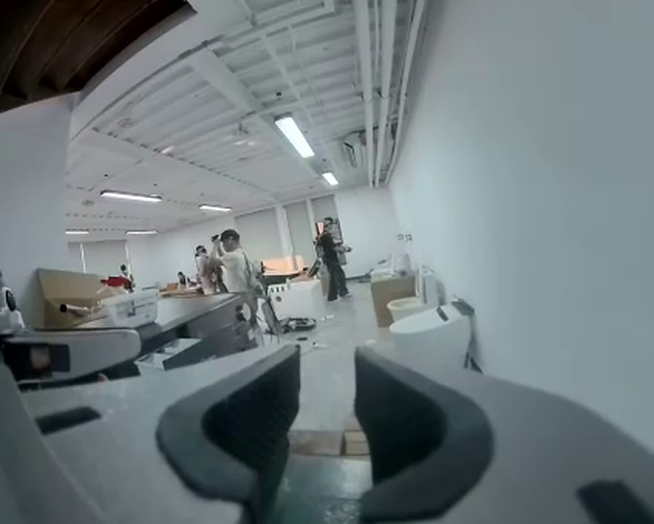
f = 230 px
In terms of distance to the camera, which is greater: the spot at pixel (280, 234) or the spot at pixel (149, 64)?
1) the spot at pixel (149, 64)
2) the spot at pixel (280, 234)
2
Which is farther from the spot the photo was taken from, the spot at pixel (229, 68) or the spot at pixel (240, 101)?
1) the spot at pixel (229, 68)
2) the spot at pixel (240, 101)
2
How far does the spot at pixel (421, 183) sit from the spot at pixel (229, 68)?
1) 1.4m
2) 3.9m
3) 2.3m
3
